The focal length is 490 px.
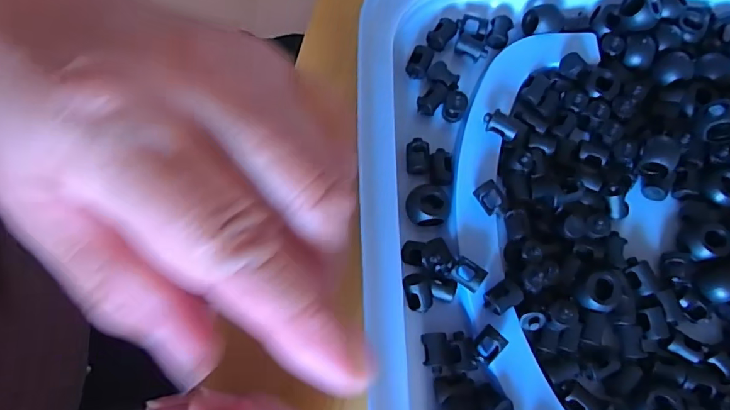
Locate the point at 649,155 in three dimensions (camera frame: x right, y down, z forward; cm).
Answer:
(11.4, -2.0, 19.6)

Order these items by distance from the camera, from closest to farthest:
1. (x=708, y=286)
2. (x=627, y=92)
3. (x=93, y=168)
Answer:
(x=93, y=168)
(x=708, y=286)
(x=627, y=92)

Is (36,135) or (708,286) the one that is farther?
(708,286)

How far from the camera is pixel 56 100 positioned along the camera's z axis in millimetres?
97

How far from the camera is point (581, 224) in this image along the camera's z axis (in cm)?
19.4

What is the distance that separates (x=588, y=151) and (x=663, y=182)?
31mm

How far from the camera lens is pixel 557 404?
0.180 metres

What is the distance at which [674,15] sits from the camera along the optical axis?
22.5cm

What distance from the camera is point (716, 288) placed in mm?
190

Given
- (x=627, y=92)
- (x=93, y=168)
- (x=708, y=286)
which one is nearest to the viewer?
(x=93, y=168)

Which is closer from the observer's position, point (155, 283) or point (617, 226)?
point (155, 283)

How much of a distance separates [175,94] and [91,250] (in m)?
0.045

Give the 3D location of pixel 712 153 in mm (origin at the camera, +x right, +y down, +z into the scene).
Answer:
(147, -22, 207)

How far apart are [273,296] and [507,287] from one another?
11.1 cm

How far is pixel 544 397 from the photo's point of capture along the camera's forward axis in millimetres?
181

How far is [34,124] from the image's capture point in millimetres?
100

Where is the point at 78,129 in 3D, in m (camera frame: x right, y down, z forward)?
(-0.056, -0.015, 0.096)

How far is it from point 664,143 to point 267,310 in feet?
0.573

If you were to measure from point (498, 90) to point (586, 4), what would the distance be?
0.217 ft

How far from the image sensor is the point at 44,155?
0.104m

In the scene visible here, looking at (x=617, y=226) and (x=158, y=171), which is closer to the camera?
(x=158, y=171)

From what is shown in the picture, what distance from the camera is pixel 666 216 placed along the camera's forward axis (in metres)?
0.208

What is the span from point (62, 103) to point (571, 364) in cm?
18.3
